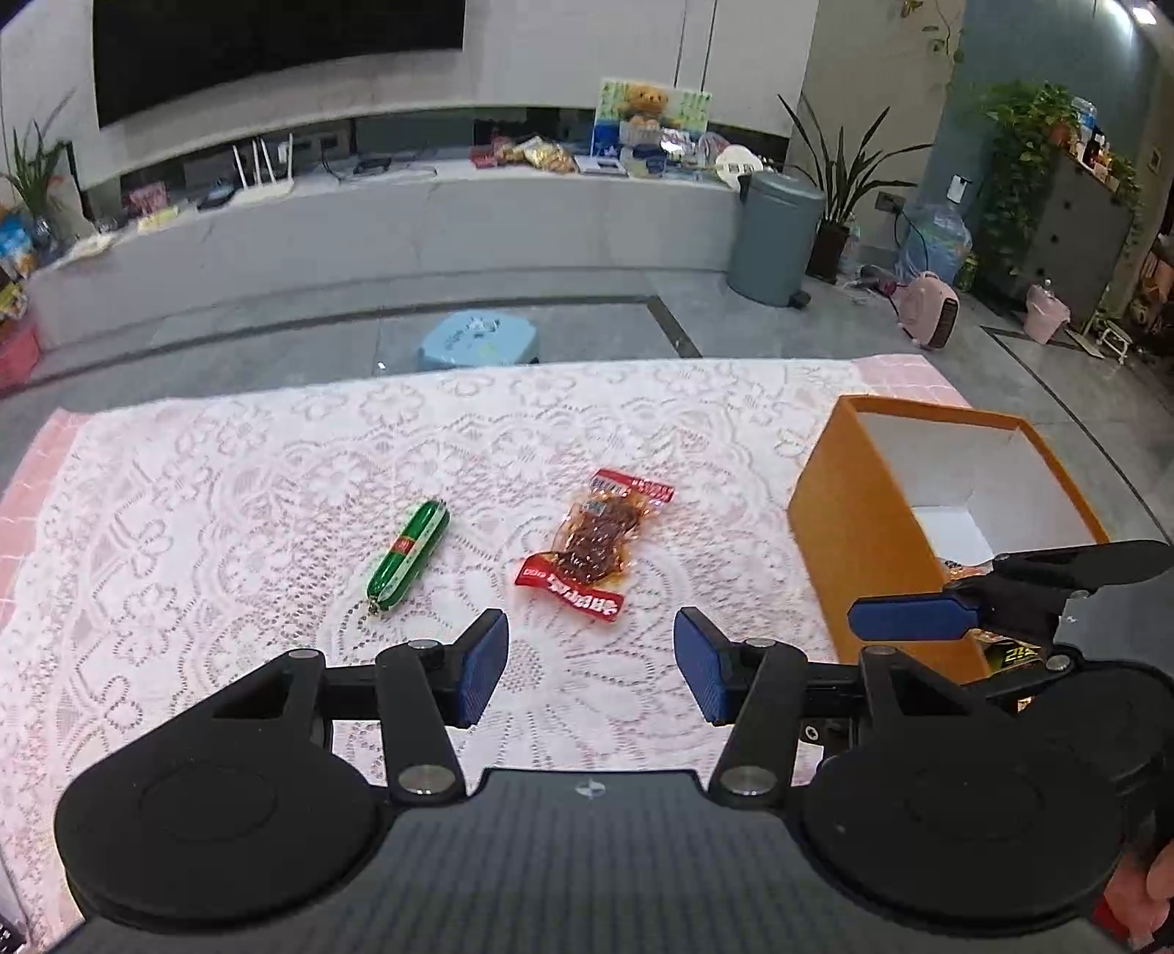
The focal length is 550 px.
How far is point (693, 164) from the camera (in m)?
1.492
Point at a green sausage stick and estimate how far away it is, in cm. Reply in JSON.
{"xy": [408, 555], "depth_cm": 31.1}
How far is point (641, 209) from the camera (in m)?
1.478
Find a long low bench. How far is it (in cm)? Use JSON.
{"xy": [381, 213], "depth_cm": 132.2}
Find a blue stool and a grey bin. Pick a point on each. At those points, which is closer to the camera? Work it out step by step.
Blue stool: at (480, 338), depth: about 99.1 cm
Grey bin: at (773, 235), depth: about 141.4 cm
Comparison: 99.1 < 141.4
Answer: blue stool
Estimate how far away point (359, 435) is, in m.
0.395
